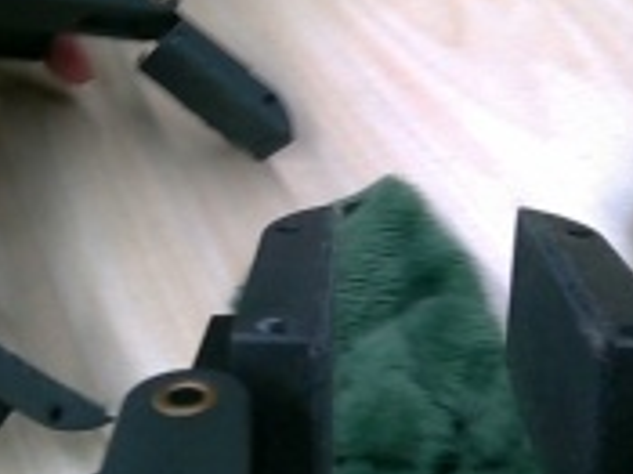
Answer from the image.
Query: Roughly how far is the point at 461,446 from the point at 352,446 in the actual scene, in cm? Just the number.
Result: 2.1
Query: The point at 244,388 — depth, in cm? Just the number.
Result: 6.9
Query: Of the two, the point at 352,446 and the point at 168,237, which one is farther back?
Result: point at 168,237
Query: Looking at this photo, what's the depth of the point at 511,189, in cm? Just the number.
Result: 19.9
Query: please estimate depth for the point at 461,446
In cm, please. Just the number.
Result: 14.7
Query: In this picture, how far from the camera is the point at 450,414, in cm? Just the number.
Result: 15.0
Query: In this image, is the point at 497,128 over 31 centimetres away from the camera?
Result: no
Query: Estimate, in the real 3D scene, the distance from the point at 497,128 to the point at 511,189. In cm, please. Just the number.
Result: 2.0
